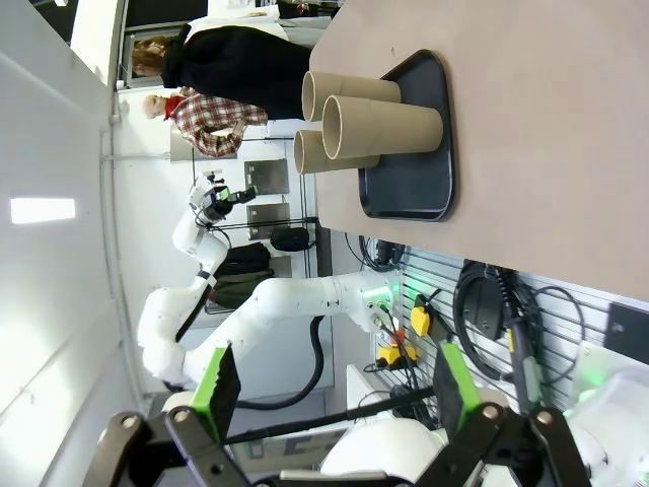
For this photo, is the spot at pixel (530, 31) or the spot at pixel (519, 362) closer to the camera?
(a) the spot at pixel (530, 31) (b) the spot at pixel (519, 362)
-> (a)
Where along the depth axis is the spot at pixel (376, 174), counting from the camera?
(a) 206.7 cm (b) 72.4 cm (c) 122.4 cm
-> (b)
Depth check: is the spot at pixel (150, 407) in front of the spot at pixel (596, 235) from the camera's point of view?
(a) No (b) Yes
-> (a)
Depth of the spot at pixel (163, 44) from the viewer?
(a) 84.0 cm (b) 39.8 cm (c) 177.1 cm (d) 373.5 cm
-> (c)
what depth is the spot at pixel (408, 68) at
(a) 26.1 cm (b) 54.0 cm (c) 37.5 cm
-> (b)
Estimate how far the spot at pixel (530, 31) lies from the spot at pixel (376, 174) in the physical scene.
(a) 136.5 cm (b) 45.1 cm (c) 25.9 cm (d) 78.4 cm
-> (b)
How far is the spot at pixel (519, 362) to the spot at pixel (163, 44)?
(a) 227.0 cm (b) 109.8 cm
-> (a)
